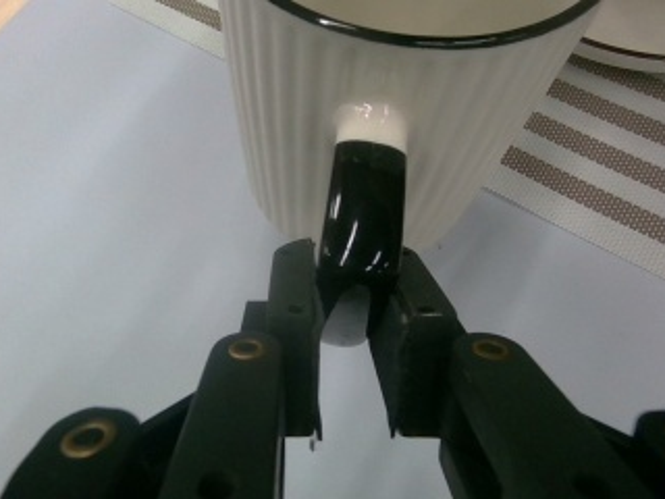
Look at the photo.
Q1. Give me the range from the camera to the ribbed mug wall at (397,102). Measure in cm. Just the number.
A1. 7.8

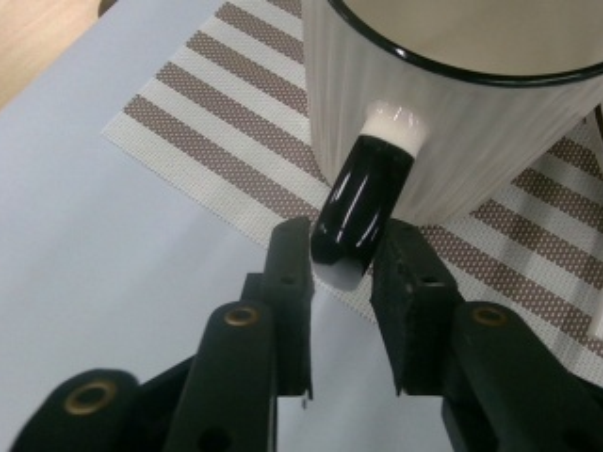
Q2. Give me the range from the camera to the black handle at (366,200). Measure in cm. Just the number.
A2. 8.4

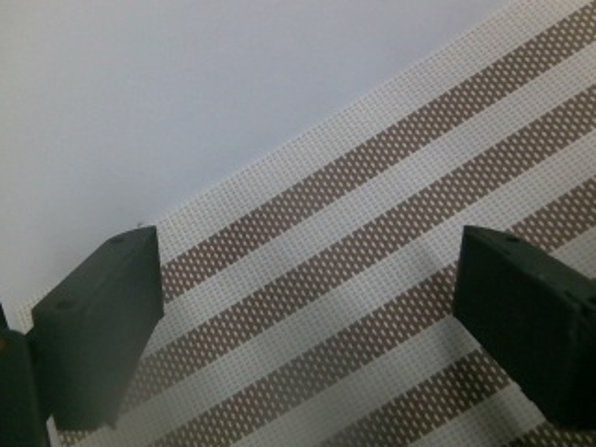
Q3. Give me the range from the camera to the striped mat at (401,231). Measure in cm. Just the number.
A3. 12.3

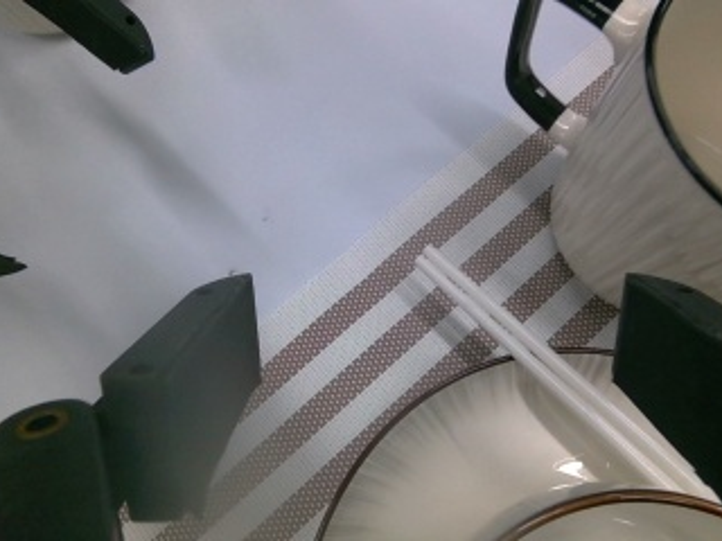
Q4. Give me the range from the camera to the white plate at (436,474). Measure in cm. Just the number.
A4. 17.4

